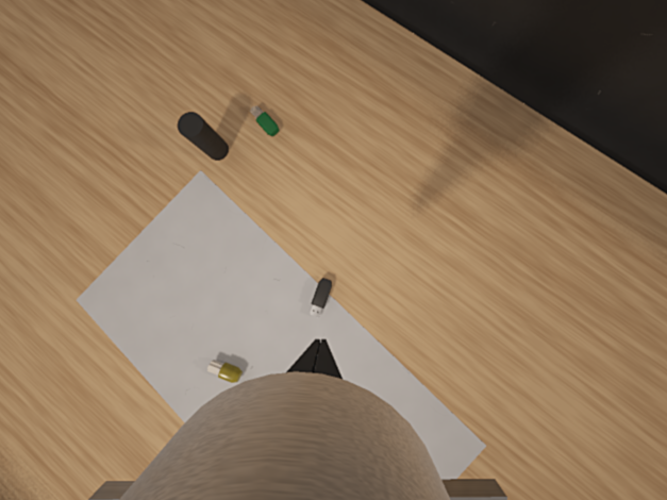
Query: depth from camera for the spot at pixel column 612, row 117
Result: Around 291 millimetres.
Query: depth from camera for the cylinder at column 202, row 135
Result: Around 279 millimetres.
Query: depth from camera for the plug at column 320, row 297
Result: Around 298 millimetres.
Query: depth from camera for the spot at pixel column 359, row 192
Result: Around 315 millimetres.
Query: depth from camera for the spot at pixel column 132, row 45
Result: Around 354 millimetres.
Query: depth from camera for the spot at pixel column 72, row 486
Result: Around 311 millimetres.
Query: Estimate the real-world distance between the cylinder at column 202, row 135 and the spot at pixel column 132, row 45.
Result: Around 223 millimetres.
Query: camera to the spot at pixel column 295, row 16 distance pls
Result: Around 341 millimetres.
